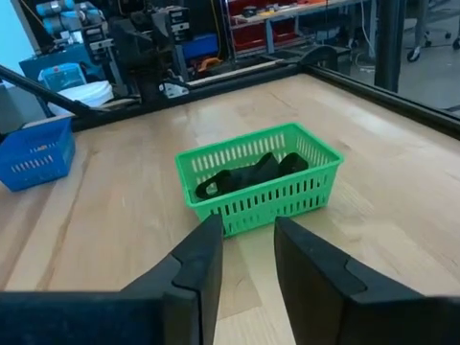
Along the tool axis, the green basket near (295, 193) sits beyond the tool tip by 17.5 centimetres.
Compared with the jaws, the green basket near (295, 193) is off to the right.
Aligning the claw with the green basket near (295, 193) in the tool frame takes 5.9 centimetres right and 6.4 centimetres down.
